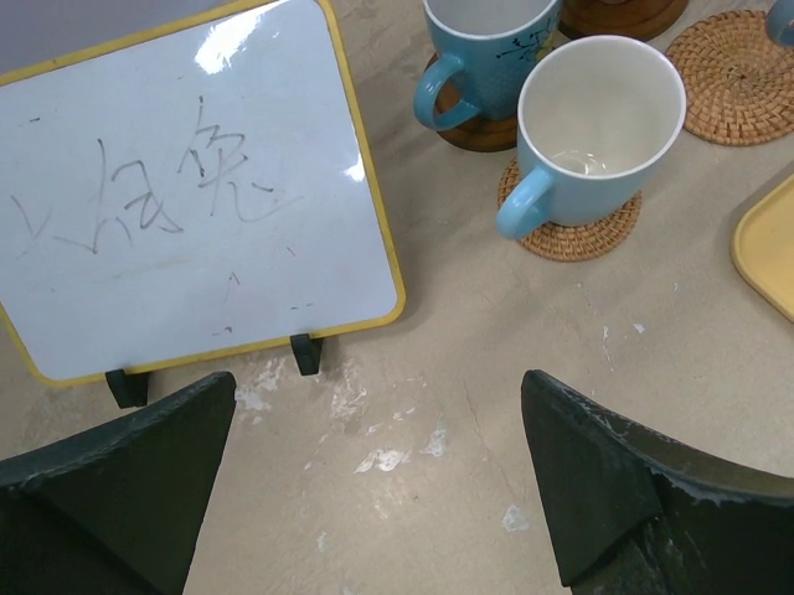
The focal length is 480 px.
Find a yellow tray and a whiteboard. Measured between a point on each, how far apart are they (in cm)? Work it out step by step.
Yellow tray: at (762, 247), depth ~ 31.6 cm
Whiteboard: at (191, 207), depth ~ 31.7 cm
Difference in the image plane ~ 37.9 cm
Depth difference = 31.7 - 31.6 = 0.1 cm
Distance = sqrt(difference in the image plane**2 + depth difference**2) = sqrt(37.9**2 + 0.1**2) = 37.9 cm
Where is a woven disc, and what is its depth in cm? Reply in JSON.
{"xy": [737, 74], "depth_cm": 34.2}
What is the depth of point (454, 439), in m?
0.333
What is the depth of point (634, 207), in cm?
33.8
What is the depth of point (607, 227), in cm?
33.8
